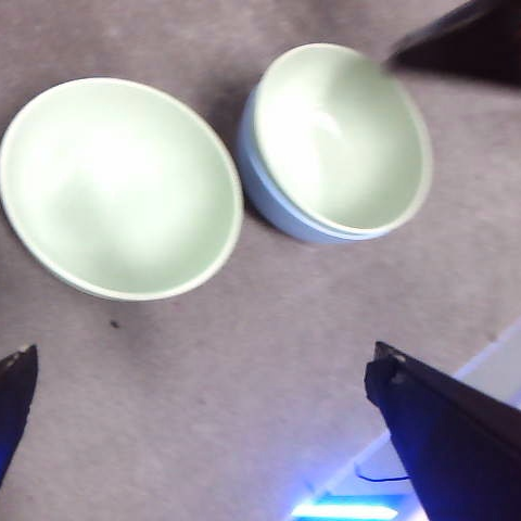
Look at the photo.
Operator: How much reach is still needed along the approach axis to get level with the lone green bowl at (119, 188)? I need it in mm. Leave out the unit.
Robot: 210
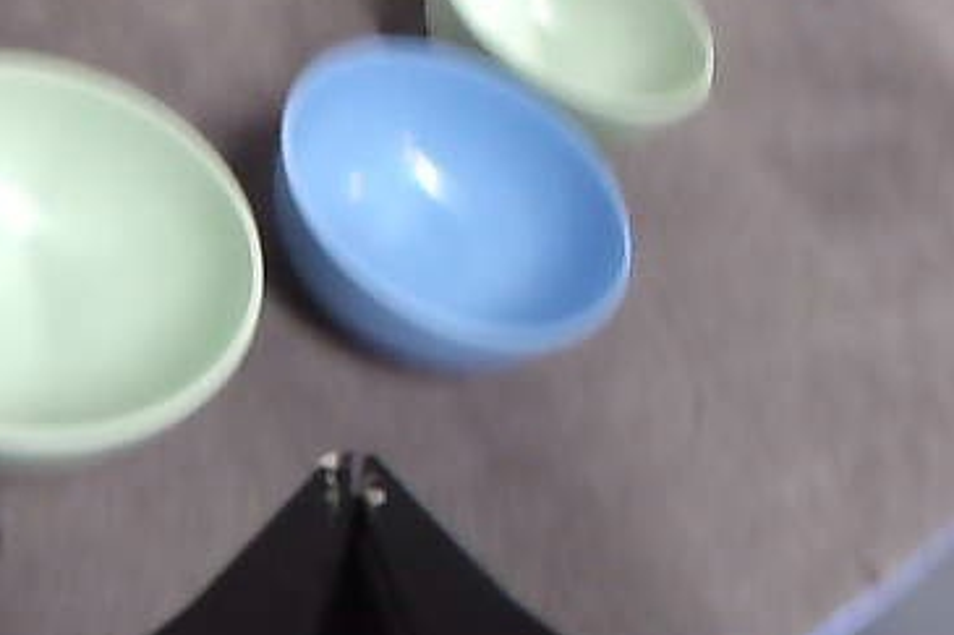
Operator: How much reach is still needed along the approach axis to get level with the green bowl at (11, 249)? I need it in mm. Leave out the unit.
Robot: 247
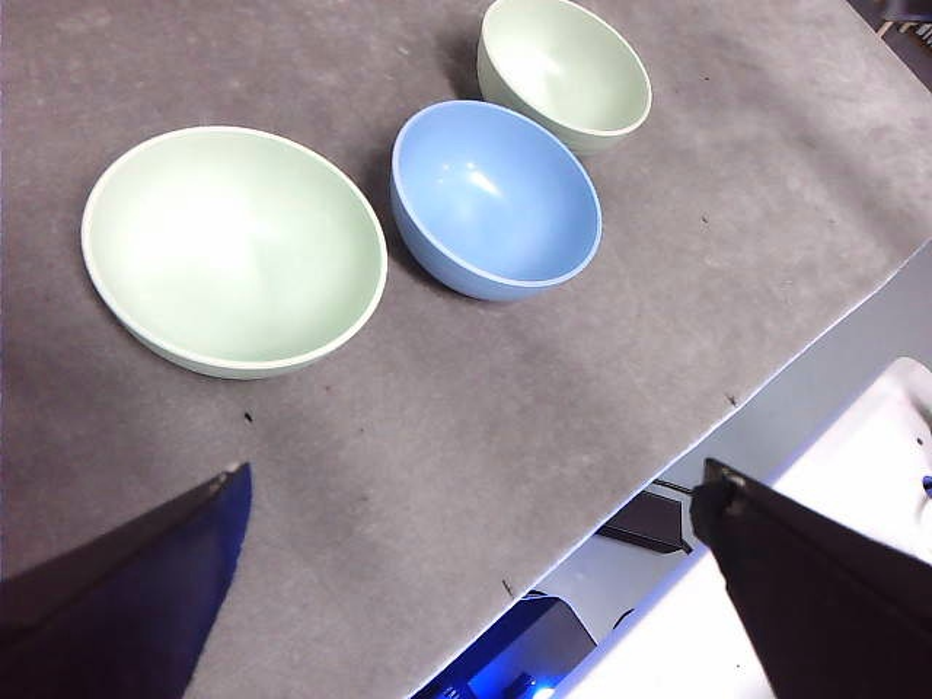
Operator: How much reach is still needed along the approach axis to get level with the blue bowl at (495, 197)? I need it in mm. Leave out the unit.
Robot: 348
